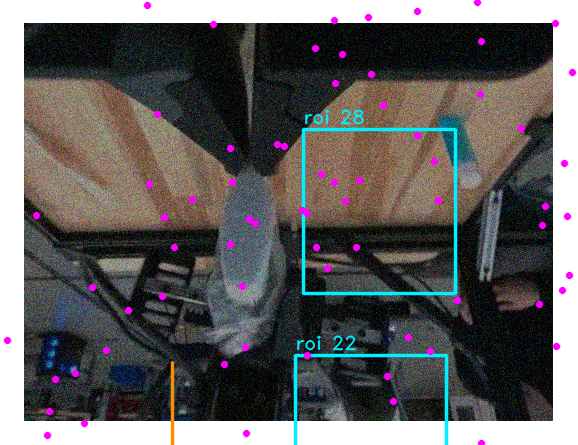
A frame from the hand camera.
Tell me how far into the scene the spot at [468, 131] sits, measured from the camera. 48.3 cm
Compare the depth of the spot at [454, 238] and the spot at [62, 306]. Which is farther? The spot at [62, 306]
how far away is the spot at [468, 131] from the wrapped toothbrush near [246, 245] 47.4 cm
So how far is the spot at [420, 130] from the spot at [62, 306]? 426.2 cm
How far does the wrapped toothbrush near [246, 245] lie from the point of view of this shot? 9.1 cm
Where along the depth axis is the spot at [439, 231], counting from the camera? 69.0 cm
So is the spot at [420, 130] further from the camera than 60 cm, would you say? No
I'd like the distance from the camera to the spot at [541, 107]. 44.8 cm
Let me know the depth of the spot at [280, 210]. 64.1 cm
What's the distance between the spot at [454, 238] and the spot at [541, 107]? 29.1 cm
